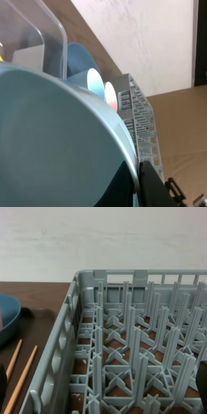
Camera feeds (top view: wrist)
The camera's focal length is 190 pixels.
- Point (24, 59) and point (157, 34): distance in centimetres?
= 55.1
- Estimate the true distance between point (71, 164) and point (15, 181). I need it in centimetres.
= 4.3
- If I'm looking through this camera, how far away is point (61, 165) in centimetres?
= 14.2
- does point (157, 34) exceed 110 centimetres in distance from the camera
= No
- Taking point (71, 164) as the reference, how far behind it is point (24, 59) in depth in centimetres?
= 16.2
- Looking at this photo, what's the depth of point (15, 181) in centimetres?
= 14.6
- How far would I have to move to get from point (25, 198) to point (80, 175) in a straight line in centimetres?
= 4.4
